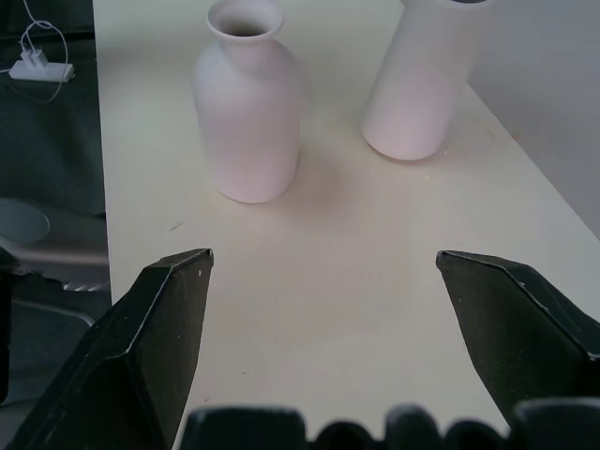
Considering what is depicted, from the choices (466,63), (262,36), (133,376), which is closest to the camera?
(133,376)

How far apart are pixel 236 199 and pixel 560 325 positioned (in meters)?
0.268

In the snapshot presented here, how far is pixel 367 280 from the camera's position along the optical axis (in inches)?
11.23

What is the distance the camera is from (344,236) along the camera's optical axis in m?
0.306

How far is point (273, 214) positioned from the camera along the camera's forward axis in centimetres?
31.1

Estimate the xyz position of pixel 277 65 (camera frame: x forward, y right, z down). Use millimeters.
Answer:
(222, -11, -96)

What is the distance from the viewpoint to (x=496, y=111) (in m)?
0.410

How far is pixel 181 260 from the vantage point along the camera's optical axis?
0.084 metres

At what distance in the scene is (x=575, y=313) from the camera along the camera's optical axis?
0.210 feet

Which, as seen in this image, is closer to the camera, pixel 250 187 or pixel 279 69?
pixel 279 69

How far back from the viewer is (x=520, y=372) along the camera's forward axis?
0.070 meters

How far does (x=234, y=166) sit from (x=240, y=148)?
0.070ft

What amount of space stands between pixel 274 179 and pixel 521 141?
278 millimetres

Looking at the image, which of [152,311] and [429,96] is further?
[429,96]

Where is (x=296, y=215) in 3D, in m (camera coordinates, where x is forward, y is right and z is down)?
(0.313, 0.001, -0.008)

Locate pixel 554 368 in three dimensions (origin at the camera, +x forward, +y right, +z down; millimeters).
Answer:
(62, 44, 25)

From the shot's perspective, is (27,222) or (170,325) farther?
(27,222)

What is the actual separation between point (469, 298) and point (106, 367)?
7.7cm

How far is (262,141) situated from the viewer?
252 millimetres

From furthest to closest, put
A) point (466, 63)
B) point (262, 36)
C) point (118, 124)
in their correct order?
point (118, 124)
point (466, 63)
point (262, 36)

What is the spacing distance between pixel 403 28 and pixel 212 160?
0.571ft

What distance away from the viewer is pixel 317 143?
0.358 metres
